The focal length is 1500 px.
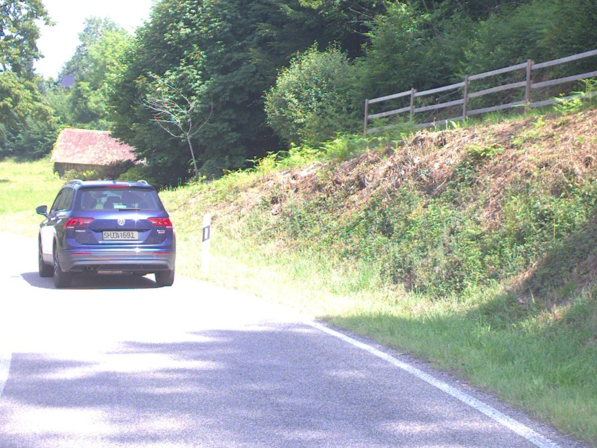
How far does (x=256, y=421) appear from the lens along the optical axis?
989 cm

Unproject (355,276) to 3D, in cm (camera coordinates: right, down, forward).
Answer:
(96, 87, 2504)

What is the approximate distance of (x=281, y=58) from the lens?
49.0m

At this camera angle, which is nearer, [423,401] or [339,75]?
[423,401]

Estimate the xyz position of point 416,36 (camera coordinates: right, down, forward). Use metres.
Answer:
(3.23, -5.09, 40.77)

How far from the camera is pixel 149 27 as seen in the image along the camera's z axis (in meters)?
57.2

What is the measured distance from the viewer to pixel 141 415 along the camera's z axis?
10.2 metres

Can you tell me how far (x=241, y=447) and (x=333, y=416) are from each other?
4.74 ft

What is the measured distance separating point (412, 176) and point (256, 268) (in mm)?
3518

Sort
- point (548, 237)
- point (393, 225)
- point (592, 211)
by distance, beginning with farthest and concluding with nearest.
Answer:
point (393, 225) → point (548, 237) → point (592, 211)

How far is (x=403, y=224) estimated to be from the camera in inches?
1044

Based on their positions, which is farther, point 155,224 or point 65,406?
point 155,224

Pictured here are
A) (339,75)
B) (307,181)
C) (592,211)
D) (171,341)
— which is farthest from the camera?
(339,75)

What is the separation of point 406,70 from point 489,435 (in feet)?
105

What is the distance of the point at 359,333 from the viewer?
15.9m

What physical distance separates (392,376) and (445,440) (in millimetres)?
3178

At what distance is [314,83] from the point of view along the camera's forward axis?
143ft

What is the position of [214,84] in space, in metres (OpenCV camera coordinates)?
(-3.01, -4.93, 53.24)

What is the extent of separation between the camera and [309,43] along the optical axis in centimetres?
4858

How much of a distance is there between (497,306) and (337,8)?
29108 millimetres

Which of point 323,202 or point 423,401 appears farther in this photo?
point 323,202

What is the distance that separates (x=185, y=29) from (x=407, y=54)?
14.4 metres

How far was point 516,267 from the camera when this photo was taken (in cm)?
2073
